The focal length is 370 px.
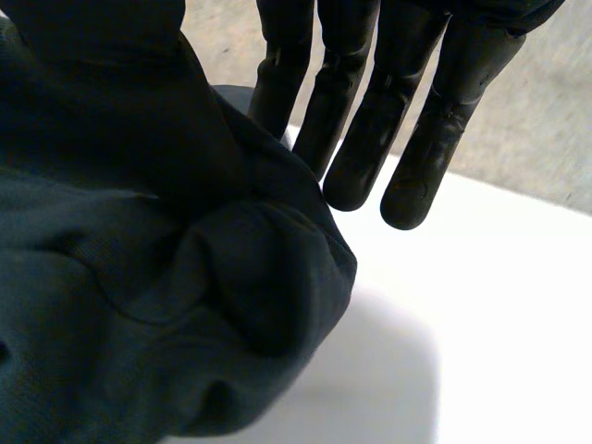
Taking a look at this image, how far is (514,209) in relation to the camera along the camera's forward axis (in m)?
0.435

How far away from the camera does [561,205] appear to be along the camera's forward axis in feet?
1.671

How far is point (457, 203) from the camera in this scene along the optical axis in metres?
0.408

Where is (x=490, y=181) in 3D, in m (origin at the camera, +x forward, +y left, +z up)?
(0.543, -0.297, 0.056)

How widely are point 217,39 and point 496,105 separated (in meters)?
0.498

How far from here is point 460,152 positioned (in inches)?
21.69

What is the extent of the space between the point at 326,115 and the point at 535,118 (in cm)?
48.9

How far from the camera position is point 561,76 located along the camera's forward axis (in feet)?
1.542

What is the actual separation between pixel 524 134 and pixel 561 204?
0.112 metres

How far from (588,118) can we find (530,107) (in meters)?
0.068

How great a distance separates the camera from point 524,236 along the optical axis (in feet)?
1.162

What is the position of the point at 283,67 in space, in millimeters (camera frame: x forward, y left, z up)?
(136, 3, 57)

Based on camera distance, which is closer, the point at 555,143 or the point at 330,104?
the point at 330,104

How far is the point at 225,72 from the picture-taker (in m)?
0.701

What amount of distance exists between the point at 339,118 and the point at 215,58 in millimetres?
645

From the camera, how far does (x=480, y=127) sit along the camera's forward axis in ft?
1.737

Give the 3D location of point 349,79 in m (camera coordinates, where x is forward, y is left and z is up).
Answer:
(0.136, -0.021, 0.053)

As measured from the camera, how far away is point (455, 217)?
362 mm

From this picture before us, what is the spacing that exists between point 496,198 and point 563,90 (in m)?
0.171
